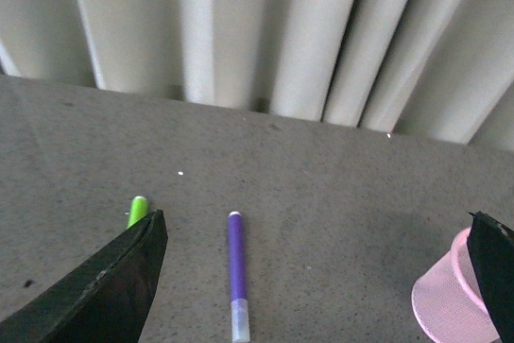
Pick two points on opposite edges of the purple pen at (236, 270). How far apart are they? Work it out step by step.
True size ≈ 13.1 cm
Edges: (233, 212), (241, 342)
Size in the image = sqrt((241 - 233)^2 + (342 - 212)^2) = 130 px
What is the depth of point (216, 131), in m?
0.519
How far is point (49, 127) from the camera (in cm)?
47.6
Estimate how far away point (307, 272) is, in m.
0.393
